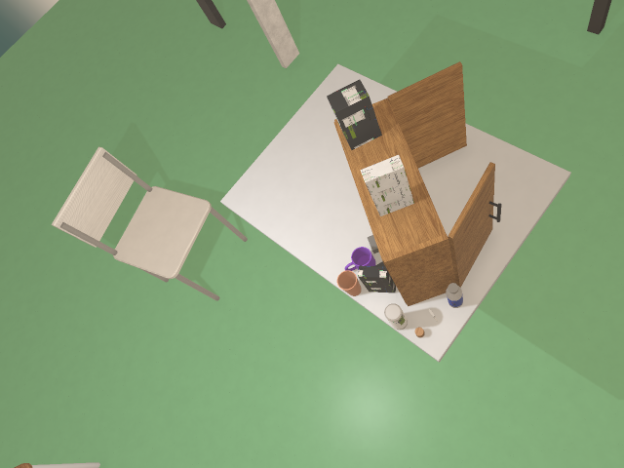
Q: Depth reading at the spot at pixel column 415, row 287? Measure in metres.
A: 1.41 meters
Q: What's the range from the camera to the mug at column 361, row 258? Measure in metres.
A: 1.67 meters
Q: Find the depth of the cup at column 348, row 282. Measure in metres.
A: 1.62 meters
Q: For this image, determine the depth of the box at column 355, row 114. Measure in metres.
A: 1.23 meters
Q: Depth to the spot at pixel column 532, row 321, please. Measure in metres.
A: 2.23 meters
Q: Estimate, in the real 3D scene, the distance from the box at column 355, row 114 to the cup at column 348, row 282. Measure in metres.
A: 0.61 meters
